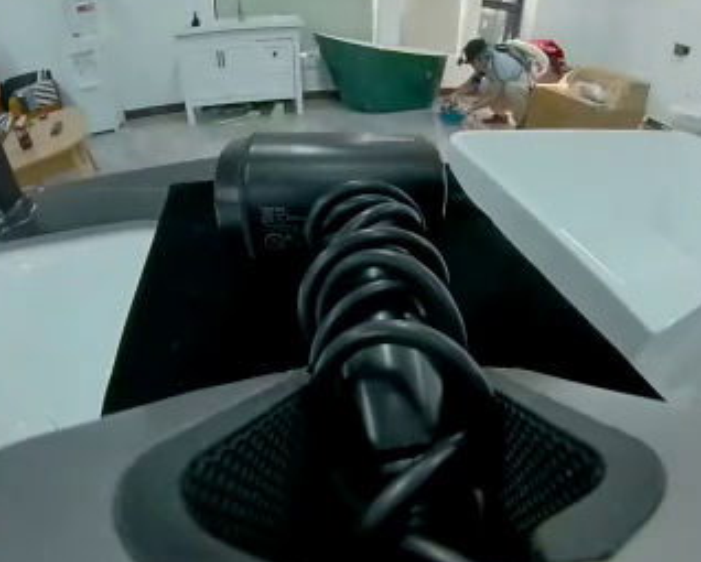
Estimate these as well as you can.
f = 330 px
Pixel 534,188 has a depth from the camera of 0.64 metres.
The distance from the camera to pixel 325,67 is 2.80 metres.
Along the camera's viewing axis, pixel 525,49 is 2.20 metres out.
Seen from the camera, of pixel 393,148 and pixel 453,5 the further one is pixel 453,5.
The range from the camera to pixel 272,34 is 2.17 metres.
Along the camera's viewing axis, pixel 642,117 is 1.83 metres out.
